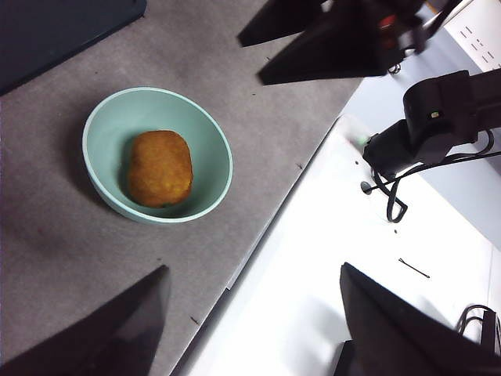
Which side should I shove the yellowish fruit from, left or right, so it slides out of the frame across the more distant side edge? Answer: left
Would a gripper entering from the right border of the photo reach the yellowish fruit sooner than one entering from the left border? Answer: no
